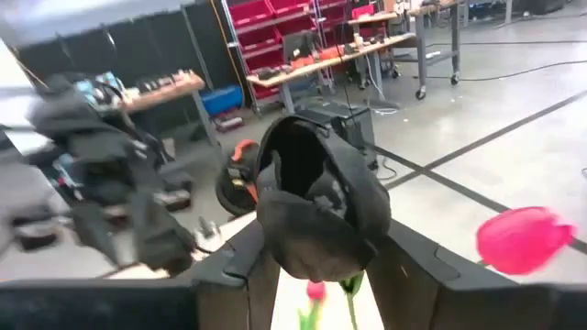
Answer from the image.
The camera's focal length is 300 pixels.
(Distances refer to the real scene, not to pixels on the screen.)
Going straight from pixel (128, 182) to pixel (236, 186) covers 154.2 cm.
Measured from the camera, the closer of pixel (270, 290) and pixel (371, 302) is pixel (270, 290).
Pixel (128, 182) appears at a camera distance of 34.1 cm.
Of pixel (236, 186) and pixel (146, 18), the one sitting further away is pixel (146, 18).
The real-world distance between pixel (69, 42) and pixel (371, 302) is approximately 493.4 cm.
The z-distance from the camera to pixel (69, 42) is 385.6 cm.
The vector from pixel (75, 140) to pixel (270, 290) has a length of 33.8 cm.
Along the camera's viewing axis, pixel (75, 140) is 32.0 cm out.
